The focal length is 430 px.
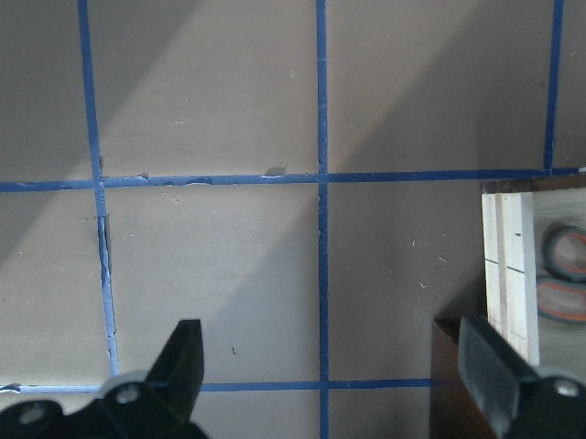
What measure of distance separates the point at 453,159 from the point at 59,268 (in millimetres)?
440

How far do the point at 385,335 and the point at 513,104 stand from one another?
0.919 feet

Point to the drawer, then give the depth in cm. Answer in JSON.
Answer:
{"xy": [508, 275], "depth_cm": 34.9}

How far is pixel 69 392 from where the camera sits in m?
0.488

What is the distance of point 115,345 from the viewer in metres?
0.479

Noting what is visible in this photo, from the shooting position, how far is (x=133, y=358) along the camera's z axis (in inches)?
18.94

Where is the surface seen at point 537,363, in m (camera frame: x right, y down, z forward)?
(0.191, 0.117, 0.344)

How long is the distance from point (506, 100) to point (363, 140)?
15.3cm

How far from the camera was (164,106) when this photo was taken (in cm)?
44.1

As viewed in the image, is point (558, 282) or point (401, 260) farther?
point (401, 260)

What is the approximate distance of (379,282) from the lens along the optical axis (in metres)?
0.469

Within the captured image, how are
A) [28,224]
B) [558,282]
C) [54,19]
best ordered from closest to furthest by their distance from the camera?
[558,282] → [54,19] → [28,224]

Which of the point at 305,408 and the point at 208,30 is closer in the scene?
the point at 208,30

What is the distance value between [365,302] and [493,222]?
0.547 feet

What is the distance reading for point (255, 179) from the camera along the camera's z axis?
0.452 m

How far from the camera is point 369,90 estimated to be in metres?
0.439

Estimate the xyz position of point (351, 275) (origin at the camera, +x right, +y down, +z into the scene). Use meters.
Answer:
(0.055, 0.063, 0.468)

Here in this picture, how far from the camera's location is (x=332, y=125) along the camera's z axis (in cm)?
44.4
